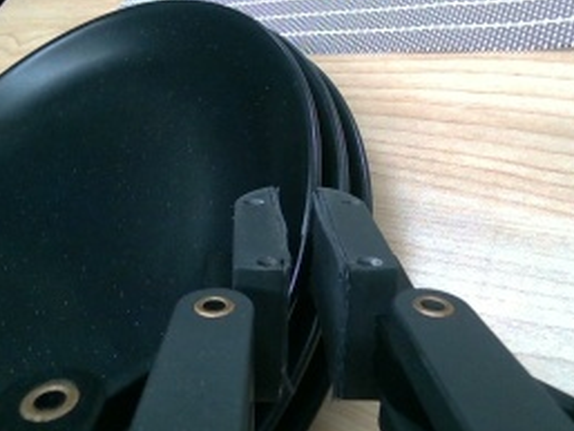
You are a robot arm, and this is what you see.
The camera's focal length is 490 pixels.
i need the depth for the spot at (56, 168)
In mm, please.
The depth is 208 mm.
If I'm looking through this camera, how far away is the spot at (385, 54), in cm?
Roughly 19.5 cm from the viewpoint.
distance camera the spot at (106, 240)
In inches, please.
That's 7.2 in.
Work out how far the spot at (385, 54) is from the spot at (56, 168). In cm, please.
About 14.8 cm, straight-line.
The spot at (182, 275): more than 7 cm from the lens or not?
yes
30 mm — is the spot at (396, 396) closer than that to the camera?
no
